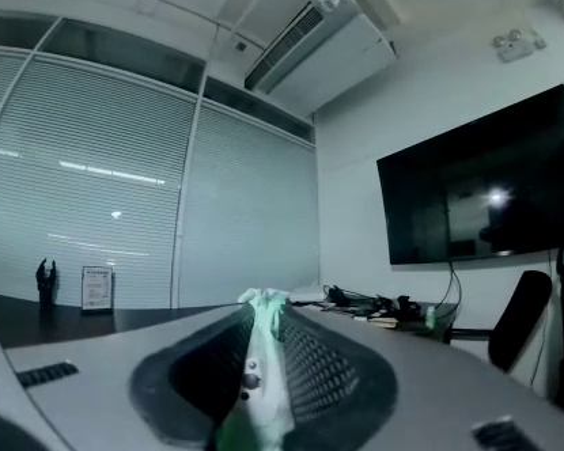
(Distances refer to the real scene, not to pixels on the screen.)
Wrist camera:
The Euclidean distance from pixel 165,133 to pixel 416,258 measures 68.9 inches.
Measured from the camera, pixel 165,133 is 44.7 inches away.
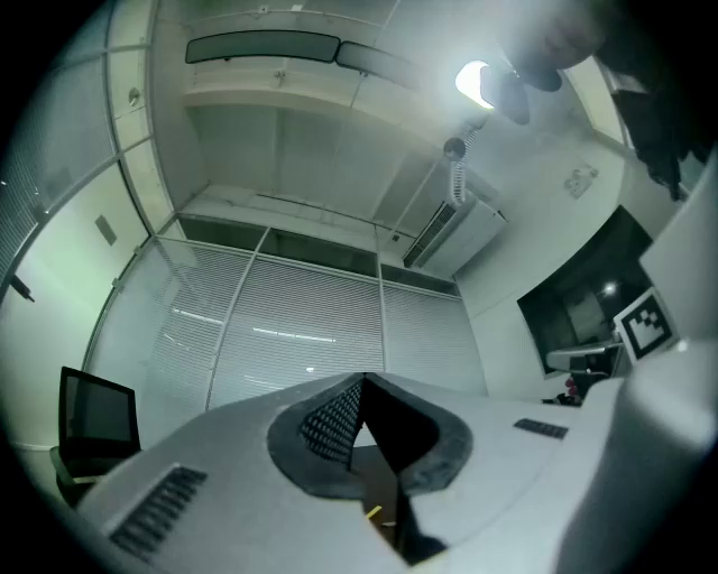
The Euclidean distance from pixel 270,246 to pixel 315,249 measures 18.3 inches.
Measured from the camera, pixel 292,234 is 68.2 inches away.
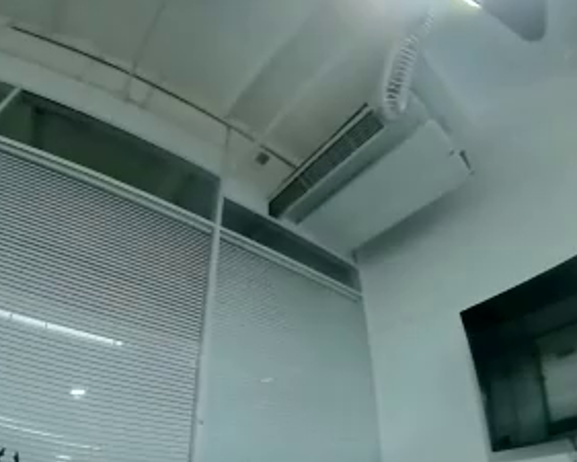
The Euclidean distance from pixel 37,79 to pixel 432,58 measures 93.1 inches.
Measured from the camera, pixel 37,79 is 56.8 inches away.
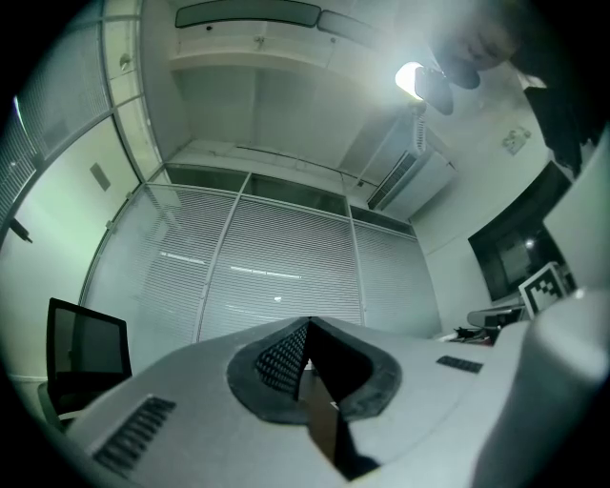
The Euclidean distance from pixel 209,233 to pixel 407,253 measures 90.3 inches.
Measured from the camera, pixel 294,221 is 55.8 inches away.
